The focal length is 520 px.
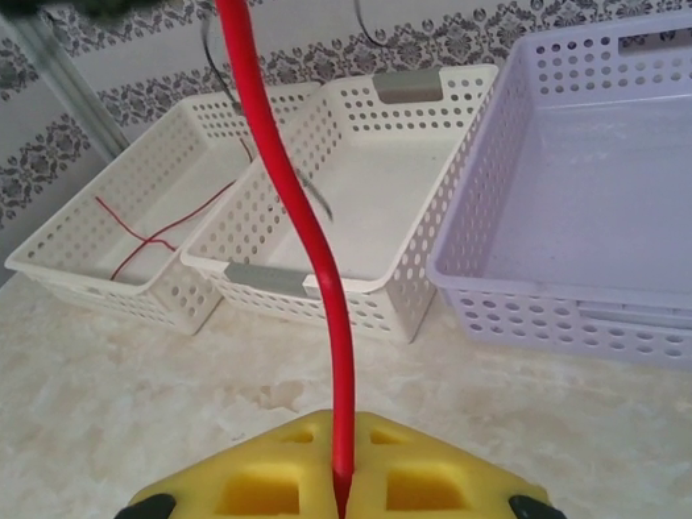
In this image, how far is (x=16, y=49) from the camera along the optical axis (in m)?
0.771

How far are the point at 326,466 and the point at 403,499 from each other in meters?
0.012

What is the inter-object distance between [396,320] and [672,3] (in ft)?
1.370

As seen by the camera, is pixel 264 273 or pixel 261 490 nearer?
pixel 261 490

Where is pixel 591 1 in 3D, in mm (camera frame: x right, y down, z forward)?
(247, -260, 512)

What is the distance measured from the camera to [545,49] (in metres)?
0.513

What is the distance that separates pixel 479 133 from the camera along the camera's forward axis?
42.4 centimetres

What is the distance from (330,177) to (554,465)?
1.288ft

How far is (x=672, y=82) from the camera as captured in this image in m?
0.485

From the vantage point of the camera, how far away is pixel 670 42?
46.4cm

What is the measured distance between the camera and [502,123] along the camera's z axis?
468mm

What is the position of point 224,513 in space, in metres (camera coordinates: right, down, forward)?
(-0.015, 0.032, 0.066)

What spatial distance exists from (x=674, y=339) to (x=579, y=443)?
8.2 cm

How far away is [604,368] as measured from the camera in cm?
33.8

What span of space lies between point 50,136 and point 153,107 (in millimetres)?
173

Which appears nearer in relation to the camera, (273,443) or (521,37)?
(273,443)

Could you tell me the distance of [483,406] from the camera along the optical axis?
349mm

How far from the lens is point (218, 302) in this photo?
1.686 feet

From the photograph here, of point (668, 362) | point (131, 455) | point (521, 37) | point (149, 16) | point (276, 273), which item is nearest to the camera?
point (668, 362)

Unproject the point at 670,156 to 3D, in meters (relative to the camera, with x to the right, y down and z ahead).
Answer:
(0.281, -0.090, 0.444)

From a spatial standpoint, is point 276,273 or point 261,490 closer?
point 261,490

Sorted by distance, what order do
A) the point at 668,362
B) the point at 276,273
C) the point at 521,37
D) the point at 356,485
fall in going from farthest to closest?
the point at 521,37, the point at 276,273, the point at 668,362, the point at 356,485

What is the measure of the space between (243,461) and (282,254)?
46.3cm
